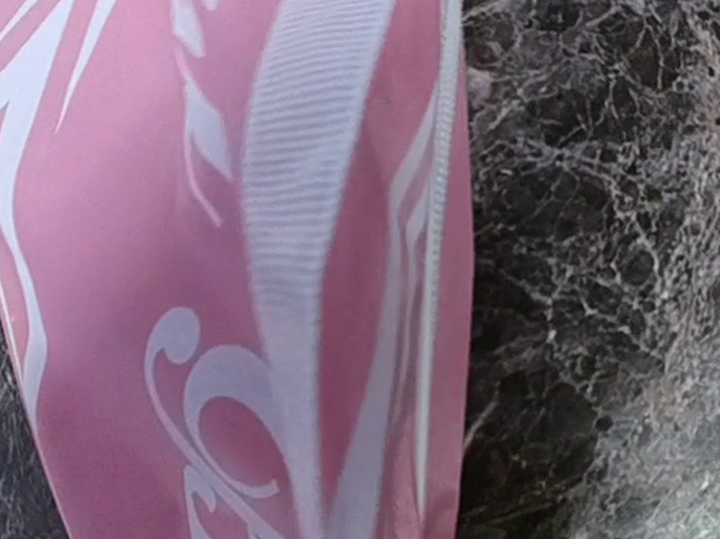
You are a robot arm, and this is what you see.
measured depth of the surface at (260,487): 11.9 centimetres
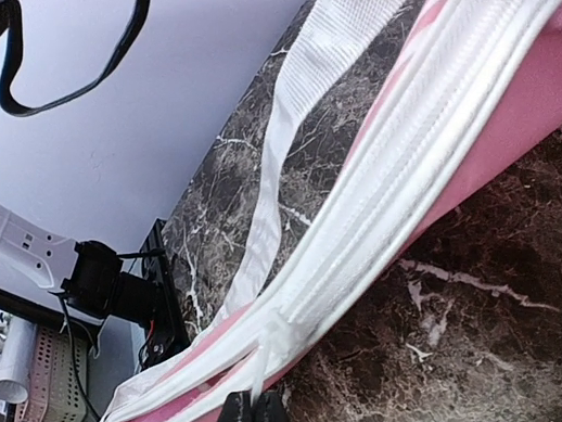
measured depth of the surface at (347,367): 22.1 centimetres
